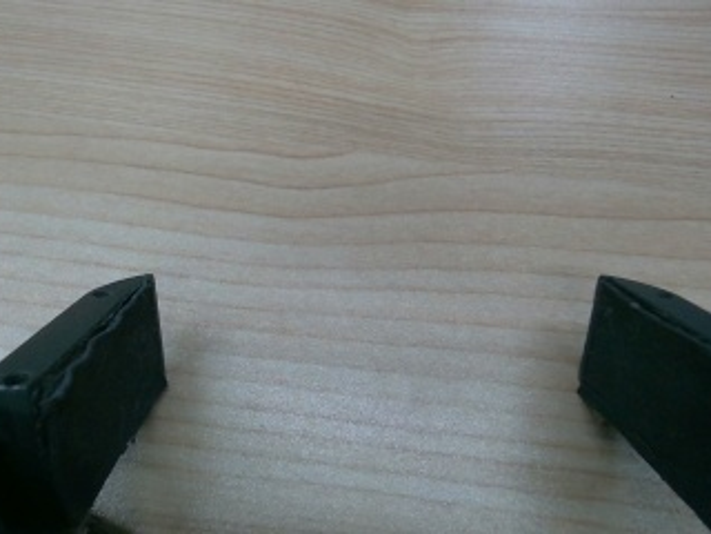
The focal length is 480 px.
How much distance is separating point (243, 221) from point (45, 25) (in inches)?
3.92

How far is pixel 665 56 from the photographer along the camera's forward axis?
147 mm

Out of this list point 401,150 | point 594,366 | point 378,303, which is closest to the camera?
point 594,366

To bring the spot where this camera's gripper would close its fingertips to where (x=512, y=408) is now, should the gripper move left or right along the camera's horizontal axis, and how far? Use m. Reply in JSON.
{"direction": "right", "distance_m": 0.028}

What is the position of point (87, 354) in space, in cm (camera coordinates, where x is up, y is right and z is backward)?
(-1.2, -3.5, -6.2)

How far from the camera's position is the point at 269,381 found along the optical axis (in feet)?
0.32

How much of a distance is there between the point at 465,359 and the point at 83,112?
118 mm

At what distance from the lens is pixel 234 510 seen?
0.09 meters

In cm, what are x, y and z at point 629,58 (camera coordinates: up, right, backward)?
(6.1, 8.0, -14.5)

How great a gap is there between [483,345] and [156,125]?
0.10m

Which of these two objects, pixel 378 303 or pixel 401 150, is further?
pixel 401 150

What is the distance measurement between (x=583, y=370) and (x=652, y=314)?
0.092ft

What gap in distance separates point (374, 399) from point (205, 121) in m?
0.09

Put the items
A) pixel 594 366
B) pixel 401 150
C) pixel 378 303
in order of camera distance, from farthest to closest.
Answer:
1. pixel 401 150
2. pixel 378 303
3. pixel 594 366

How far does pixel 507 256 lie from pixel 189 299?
0.237 feet

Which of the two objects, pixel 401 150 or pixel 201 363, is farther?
pixel 401 150

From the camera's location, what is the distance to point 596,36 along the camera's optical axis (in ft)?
0.49

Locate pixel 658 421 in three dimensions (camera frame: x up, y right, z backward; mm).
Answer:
(-22, 44, -72)

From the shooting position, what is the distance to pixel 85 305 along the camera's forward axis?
71 mm

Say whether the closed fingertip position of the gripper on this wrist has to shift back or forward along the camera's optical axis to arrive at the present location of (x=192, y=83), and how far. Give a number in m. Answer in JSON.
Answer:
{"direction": "forward", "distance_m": 0.022}

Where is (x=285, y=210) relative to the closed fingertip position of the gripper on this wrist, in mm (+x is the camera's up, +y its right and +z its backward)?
(20, -20, -3)

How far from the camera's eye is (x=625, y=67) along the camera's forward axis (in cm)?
14.4

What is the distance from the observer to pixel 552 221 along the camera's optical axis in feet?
0.39

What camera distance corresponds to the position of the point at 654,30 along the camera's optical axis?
152mm

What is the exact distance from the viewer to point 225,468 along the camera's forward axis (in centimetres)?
8.9

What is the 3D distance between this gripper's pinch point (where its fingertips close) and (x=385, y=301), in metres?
0.008

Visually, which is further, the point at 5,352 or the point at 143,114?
the point at 143,114
